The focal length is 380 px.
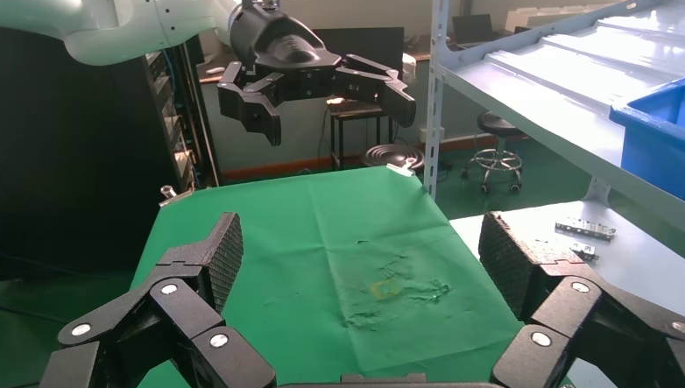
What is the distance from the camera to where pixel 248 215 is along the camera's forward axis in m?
0.763

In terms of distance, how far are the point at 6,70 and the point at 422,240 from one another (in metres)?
1.619

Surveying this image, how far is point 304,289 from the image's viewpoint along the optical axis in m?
0.586

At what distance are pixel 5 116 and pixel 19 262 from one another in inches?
28.17

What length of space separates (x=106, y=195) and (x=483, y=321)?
1.689 meters

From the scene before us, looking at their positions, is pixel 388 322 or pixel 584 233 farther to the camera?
pixel 584 233

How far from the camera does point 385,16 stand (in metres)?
2.220

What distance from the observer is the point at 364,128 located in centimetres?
246.6

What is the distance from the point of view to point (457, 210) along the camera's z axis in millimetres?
2146

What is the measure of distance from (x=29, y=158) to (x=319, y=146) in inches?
57.83

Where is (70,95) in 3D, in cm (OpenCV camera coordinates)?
(-104.0, -37.5, 144.9)

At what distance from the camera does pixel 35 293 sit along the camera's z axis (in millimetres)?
1769

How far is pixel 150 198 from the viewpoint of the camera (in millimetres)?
1701

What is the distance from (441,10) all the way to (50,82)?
4.847 ft

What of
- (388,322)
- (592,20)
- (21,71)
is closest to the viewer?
(388,322)

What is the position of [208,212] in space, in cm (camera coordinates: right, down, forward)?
(-27.6, 3.8, 78.6)

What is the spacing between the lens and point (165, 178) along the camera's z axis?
1668 mm

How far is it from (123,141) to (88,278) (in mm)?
777

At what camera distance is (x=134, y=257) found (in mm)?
1829

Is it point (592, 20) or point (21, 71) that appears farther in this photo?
point (21, 71)

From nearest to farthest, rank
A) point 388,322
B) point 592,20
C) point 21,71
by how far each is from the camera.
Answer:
point 388,322 < point 592,20 < point 21,71

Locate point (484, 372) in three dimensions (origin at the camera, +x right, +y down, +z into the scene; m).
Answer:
(0.170, 0.214, 0.450)

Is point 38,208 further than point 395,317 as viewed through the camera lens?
Yes
